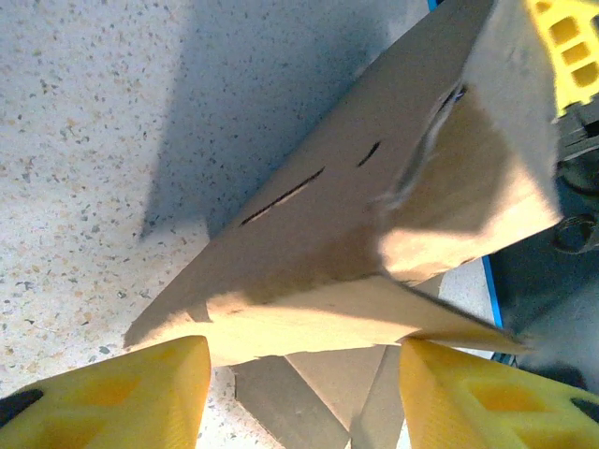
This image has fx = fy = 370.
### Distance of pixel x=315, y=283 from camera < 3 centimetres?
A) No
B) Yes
A

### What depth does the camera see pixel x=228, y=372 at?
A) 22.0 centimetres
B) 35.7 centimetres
A

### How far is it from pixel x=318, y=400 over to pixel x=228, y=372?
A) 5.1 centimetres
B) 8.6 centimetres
B

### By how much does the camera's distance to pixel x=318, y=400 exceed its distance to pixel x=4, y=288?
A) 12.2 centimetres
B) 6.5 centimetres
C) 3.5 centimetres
A

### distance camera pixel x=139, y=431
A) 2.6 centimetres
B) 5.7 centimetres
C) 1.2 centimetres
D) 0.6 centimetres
B

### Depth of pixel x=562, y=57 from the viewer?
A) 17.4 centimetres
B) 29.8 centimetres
A

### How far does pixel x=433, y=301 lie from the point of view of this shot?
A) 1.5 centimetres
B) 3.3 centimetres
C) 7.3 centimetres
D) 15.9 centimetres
C

